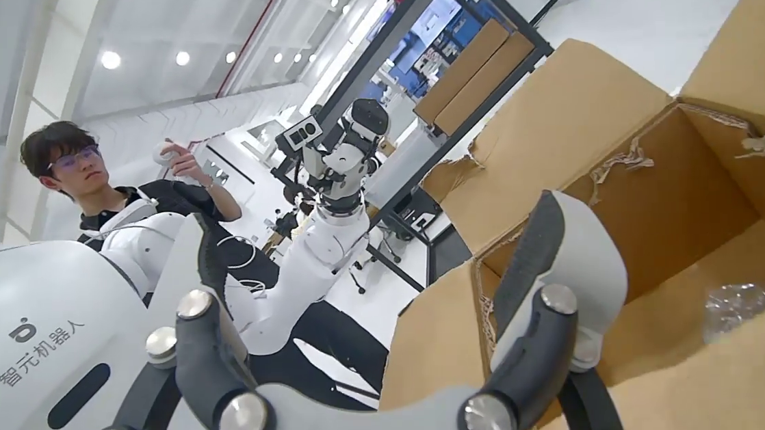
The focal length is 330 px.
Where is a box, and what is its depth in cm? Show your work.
Location: (490, 37)
Opposite edges: (420, 118), (501, 25)
Apparent span = sqrt((501 - 420)^2 + (118 - 25)^2) = 123 px
Actual span ≈ 30.8 cm
Distance = focal length * actual span / apparent span = 330 * 30.8 / 123 = 82.6 cm
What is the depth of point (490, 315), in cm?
29.2
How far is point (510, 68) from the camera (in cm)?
82.7
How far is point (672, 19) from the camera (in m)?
1.79
